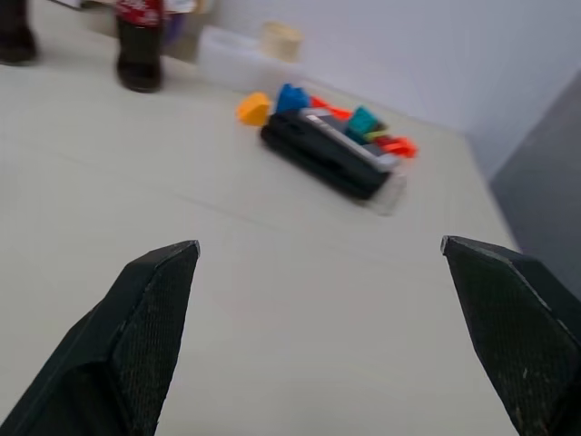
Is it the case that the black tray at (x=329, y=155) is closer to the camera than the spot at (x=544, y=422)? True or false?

False

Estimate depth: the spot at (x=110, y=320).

6.2 centimeters

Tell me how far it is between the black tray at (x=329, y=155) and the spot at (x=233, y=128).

12.3 centimeters

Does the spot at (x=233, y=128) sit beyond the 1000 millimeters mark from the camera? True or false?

False

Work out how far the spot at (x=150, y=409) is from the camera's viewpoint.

6.9 centimeters

